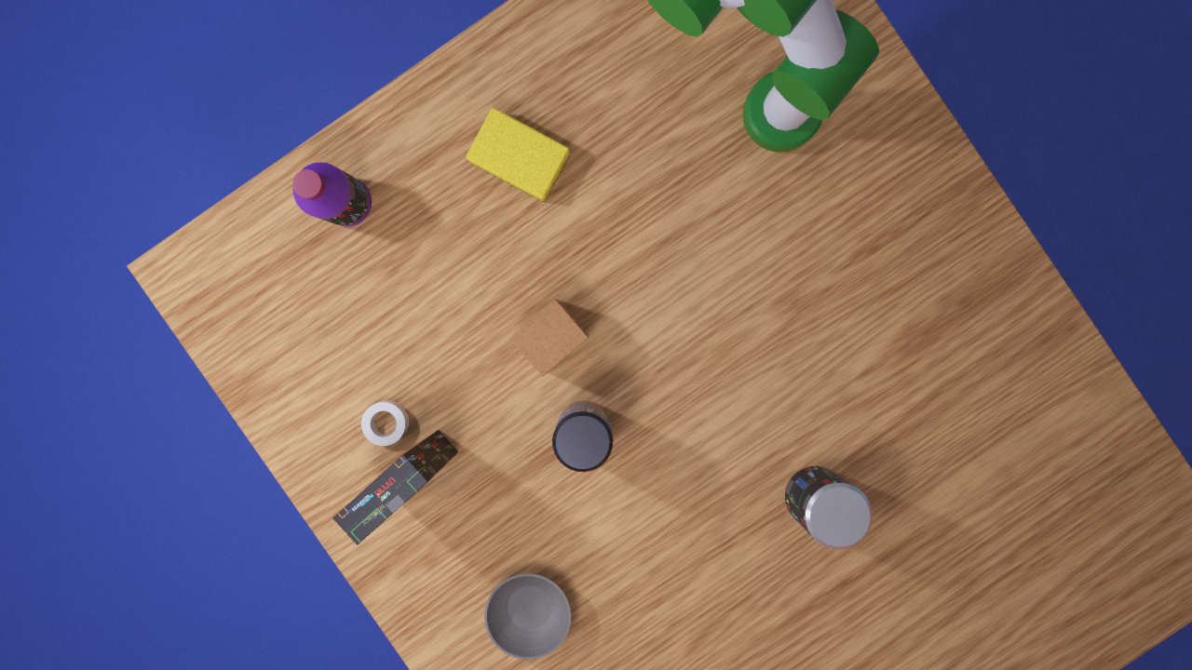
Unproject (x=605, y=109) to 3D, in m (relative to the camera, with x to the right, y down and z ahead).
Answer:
(0.012, -0.275, 1.008)

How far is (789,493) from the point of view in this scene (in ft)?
3.261

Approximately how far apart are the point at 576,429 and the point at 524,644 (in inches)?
11.95

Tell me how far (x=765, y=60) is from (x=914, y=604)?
691 millimetres

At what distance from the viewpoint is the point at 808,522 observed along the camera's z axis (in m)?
0.911

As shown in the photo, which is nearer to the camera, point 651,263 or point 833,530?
point 833,530

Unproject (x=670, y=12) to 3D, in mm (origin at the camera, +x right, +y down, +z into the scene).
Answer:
(68, -291, 747)

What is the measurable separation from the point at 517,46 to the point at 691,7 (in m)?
0.353

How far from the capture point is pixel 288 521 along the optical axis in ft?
5.920

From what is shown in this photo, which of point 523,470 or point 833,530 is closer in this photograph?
point 833,530

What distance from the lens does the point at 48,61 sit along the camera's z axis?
1.782 metres

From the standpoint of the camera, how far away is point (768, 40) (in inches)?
39.59

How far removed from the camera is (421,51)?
177.9 centimetres

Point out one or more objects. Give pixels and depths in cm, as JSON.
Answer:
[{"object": "can", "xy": [583, 436], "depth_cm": 89.5}, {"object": "sponge", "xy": [518, 154], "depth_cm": 97.6}]

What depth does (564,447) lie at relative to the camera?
0.896m

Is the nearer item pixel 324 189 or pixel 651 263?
pixel 324 189

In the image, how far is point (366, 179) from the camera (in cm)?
101.1

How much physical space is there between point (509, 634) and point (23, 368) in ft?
4.637
